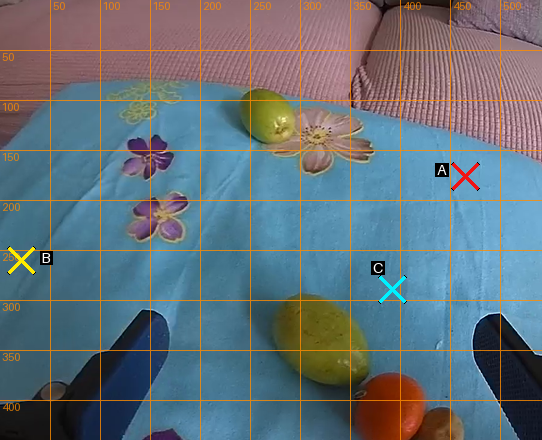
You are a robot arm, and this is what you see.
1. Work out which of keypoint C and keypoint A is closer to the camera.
Keypoint C.
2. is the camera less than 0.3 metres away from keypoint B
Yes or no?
Yes.
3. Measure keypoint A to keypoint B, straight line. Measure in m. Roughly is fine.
0.33 metres.
